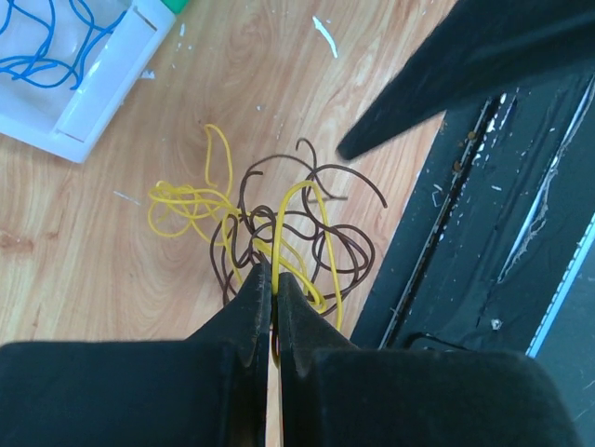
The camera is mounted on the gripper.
1. What's the depth to point (168,178)?
12.1 in
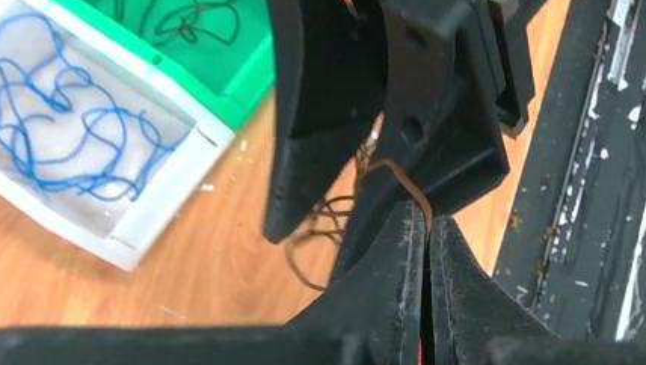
2. What's the depth to point (458,258)?
4.3 in
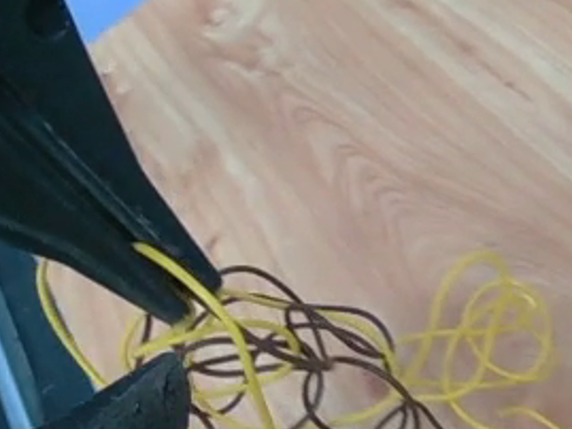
3. What's the depth to point (549,275)?
14.6 in
